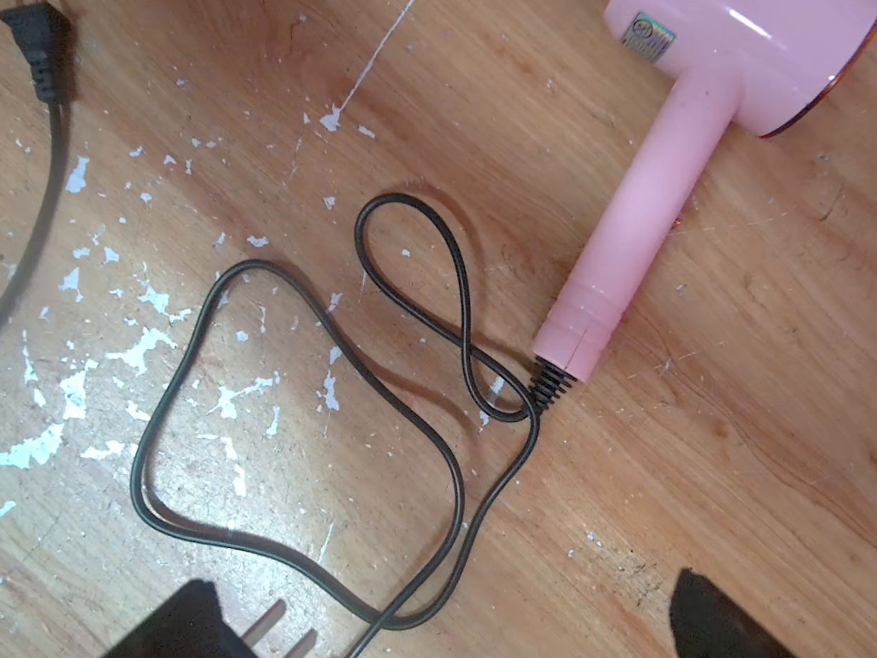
Move the jaws to point at the plug near (39, 26): how far each way?
1. 8.6 inches left and 4.4 inches down
2. 8.6 inches right and 4.4 inches down
3. 8.6 inches right and 4.4 inches up
4. 8.6 inches left and 4.4 inches up
Answer: 4
in gripper frame, up/down to the pink hair dryer?
1. 4.6 inches down
2. 4.6 inches up
Answer: 2
Lateral offset direction of the pink hair dryer relative to the TCP: left or right?
1. right
2. left
Answer: 1
depth from camera for the pink hair dryer
1. 75.8 inches
2. 37.0 inches
3. 8.8 inches
4. 18.1 inches
Answer: 3
how much further forward from fingertips to the plug near (39, 26)
1. 8.9 inches
2. 3.5 inches
3. 5.6 inches
4. 2.2 inches
Answer: 1
